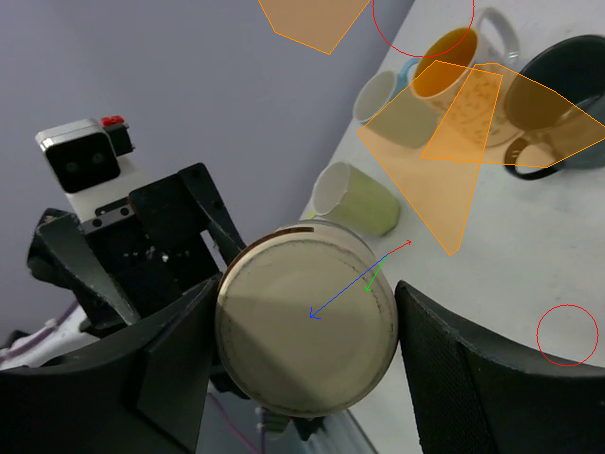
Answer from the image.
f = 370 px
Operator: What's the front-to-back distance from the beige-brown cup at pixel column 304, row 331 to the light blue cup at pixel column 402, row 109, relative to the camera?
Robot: 37.7 cm
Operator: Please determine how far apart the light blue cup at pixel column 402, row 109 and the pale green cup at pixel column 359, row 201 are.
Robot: 13.9 cm
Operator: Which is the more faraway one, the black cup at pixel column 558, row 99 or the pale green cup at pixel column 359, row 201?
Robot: the pale green cup
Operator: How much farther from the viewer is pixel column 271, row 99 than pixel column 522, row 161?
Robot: 31.0 cm
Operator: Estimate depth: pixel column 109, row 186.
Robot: 27.3 cm
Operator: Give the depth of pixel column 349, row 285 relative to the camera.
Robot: 12.1 cm
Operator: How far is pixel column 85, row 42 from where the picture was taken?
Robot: 57.9 cm
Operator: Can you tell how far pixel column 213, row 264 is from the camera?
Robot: 28.3 cm
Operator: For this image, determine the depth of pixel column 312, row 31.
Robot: 71.1 cm
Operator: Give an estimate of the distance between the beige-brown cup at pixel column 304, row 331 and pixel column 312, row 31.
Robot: 72.2 cm
